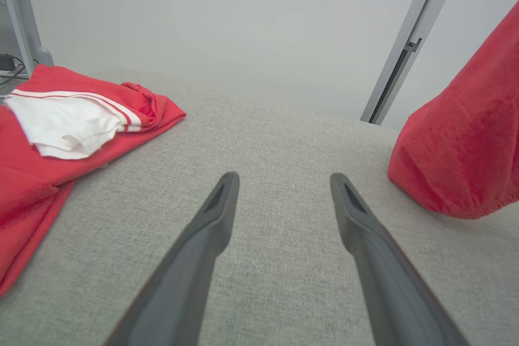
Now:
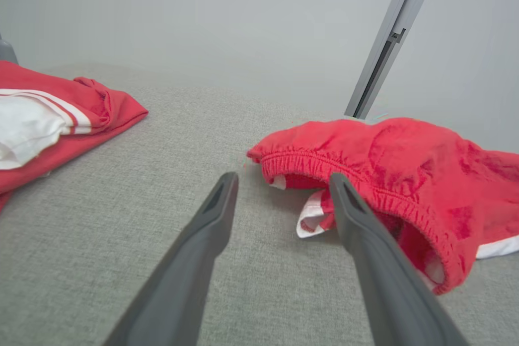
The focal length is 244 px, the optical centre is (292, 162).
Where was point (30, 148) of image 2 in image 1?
[95, 141]
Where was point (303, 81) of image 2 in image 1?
[320, 88]
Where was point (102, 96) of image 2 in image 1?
[149, 99]
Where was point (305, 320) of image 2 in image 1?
[331, 297]
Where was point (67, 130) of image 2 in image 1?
[122, 128]
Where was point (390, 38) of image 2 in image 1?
[406, 47]
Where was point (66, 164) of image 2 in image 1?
[120, 157]
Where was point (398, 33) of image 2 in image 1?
[414, 42]
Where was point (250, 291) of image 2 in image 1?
[283, 269]
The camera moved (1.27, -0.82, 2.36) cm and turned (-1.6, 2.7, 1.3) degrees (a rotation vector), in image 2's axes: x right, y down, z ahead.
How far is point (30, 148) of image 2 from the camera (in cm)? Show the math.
Same point in image 1: (95, 141)
Lens distortion: too large to triangulate
Depth by eye ≈ 15.9 cm
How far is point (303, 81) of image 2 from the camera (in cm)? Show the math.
Same point in image 1: (320, 88)
Lens distortion: small
Without the rotation = (320, 88) rotated by (1.6, -2.7, -1.3) degrees = (307, 80)
Shift in x = 307 - 303 = 4 px, too small to triangulate
Depth by eye ≈ 68.1 cm
